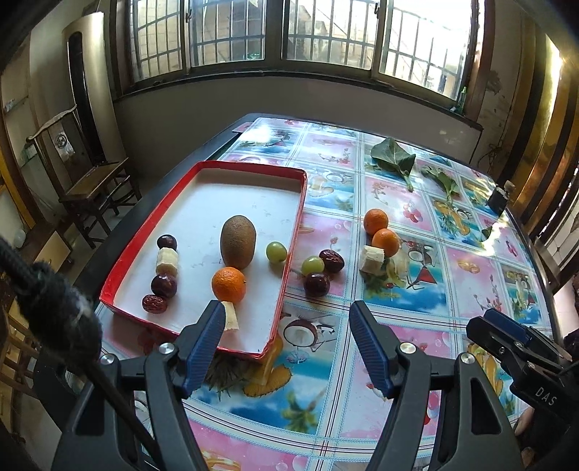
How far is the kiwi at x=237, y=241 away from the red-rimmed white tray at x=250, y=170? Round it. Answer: 7 inches
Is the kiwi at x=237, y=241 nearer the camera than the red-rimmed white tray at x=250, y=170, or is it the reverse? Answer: The kiwi
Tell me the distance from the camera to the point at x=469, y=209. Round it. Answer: 15 inches
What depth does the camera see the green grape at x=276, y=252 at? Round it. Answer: 10 inches
